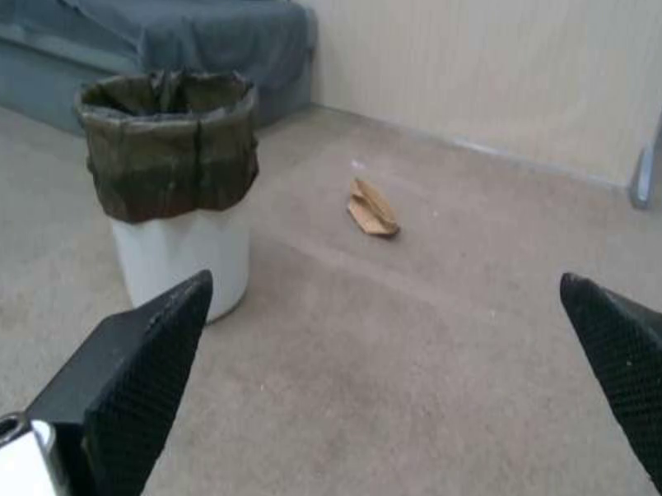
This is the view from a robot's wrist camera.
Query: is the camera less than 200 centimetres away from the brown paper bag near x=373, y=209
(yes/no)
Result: yes
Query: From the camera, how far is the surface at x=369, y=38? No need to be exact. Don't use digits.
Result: one hundred fifty-eight centimetres
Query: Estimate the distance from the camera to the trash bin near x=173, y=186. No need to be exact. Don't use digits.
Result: fifty-six centimetres
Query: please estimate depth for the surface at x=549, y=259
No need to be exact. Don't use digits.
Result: ninety centimetres
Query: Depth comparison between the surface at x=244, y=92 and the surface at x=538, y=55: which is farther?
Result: the surface at x=538, y=55
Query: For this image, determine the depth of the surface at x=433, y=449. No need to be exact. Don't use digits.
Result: forty-nine centimetres
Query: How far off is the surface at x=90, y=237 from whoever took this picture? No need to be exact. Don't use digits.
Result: eighty-two centimetres
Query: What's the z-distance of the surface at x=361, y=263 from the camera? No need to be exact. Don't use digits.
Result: eighty-two centimetres
